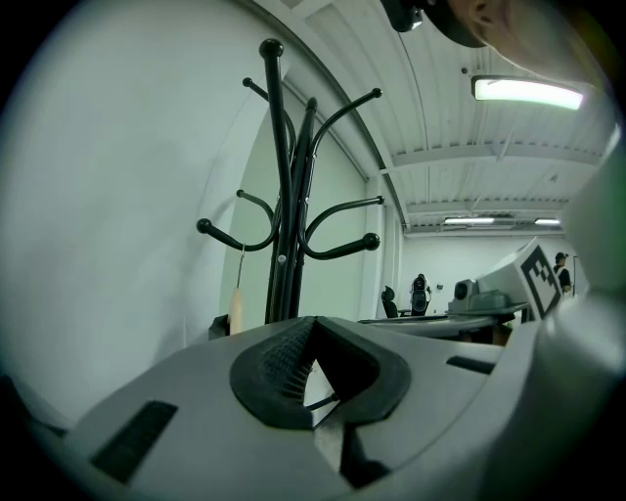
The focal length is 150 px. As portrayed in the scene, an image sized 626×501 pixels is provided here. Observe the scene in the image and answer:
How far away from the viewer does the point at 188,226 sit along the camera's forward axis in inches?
11.90

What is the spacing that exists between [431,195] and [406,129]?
1.823 metres

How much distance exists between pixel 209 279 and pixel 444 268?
523.3 centimetres

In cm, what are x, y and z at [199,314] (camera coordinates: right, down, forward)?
(-30.7, 17.7, 31.6)

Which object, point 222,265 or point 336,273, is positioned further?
point 336,273

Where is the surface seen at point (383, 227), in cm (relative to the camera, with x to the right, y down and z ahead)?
(128.5, -39.0, 255.0)

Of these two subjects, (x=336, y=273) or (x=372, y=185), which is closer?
(x=336, y=273)

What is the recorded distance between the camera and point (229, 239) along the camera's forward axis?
7.68 inches

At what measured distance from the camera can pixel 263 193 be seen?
642 millimetres

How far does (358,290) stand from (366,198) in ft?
3.878

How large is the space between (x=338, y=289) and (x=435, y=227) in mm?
4302

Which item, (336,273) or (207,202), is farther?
(336,273)

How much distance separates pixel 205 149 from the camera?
1.024 ft

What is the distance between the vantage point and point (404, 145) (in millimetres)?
1481

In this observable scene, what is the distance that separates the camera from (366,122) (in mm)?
1108

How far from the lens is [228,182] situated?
0.377m

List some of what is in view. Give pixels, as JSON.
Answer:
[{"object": "hanger", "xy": [237, 307]}]

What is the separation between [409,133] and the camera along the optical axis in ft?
4.203
